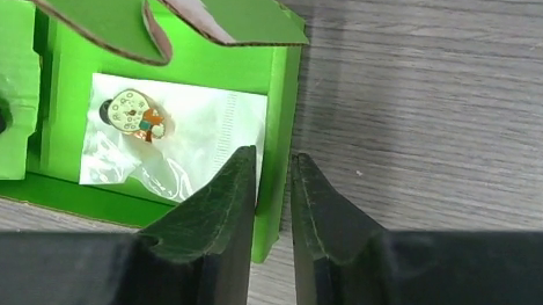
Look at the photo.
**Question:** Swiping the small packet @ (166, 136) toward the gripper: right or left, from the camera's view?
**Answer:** right

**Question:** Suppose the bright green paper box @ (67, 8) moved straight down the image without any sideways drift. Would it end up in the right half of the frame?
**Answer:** no

